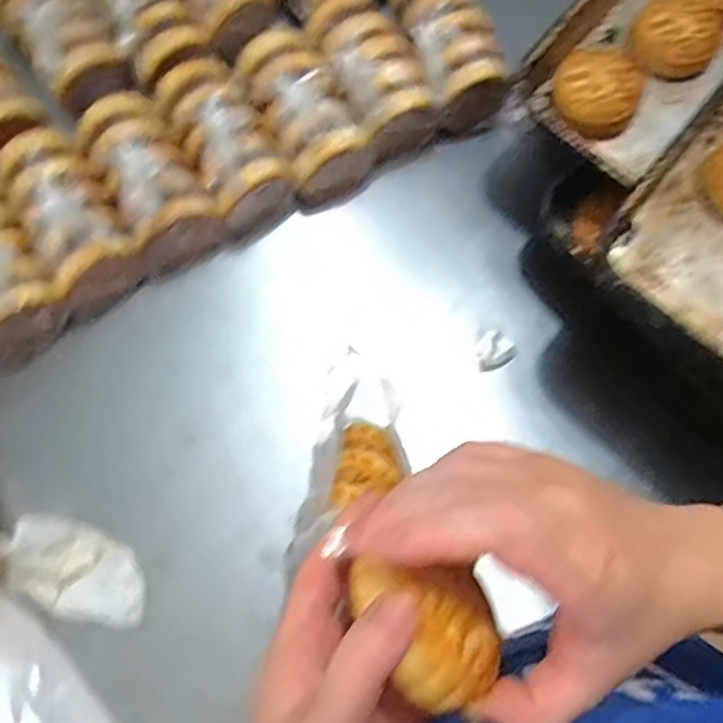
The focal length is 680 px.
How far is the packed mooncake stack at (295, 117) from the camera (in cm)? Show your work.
Edge pixels: (266, 29), (346, 199)
Physical size: about 18.0 cm
Size in pixels = sqrt((346 - 266)^2 + (199 - 29)^2) = 188 px
Distance = focal length * physical size / size in pixels = 680 * 18.0 / 188 = 65.1 cm
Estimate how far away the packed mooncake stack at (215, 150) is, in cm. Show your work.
Edge pixels: (181, 61), (270, 230)
Physical size: about 17.7 cm
Size in pixels = sqrt((270 - 181)^2 + (230 - 61)^2) = 191 px
Distance = focal length * physical size / size in pixels = 680 * 17.7 / 191 = 63.0 cm
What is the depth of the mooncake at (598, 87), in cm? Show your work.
Edge pixels: (551, 88), (644, 87)
Physical size: about 8.0 cm
Size in pixels = sqrt((644 - 551)^2 + (88 - 87)^2) = 93 px
Distance = focal length * physical size / size in pixels = 680 * 8.0 / 93 = 58.5 cm
